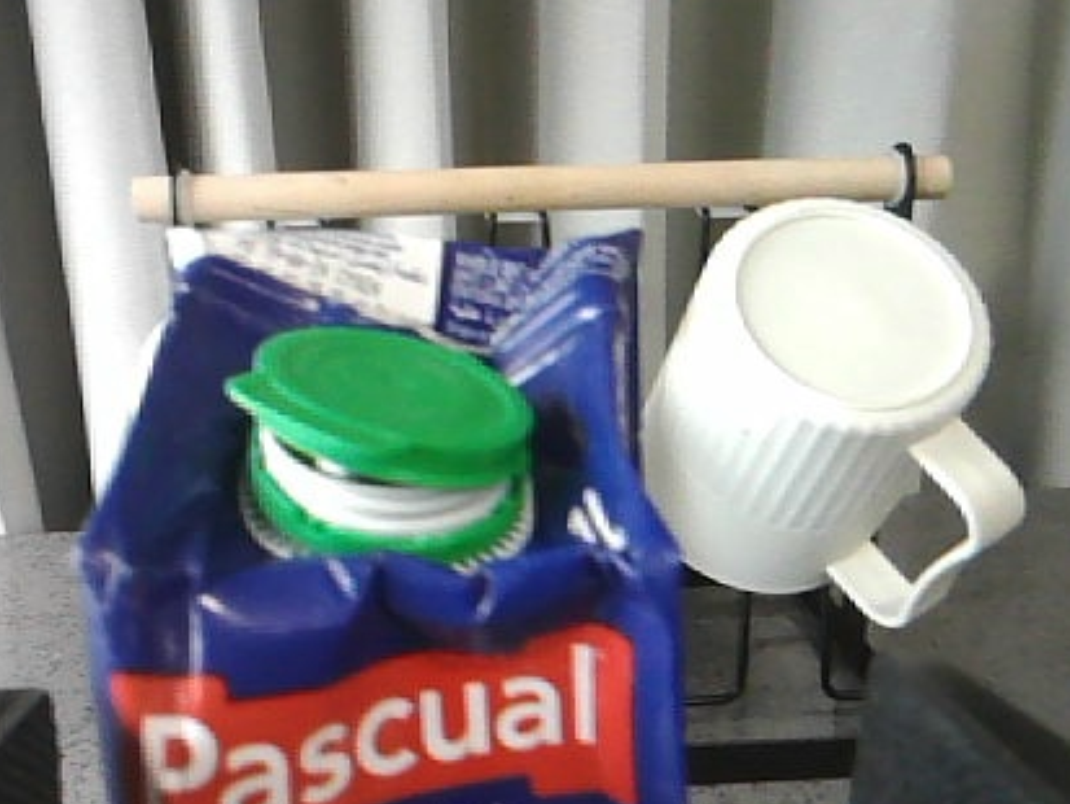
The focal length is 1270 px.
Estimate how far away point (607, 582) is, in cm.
12.3
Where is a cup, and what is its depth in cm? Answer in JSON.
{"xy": [822, 374], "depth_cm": 32.0}
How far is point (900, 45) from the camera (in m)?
0.51
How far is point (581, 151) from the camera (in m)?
0.53
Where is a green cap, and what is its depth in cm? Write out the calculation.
Location: (389, 405)
Edges: (230, 379), (529, 429)
Apparent size = √((529 - 230)² + (429 - 379)²) = 303 px
Real size ≈ 3.1 cm
Distance from the camera = focal length · real size / apparent size = 1270 · 3.1 / 303 = 13.0 cm
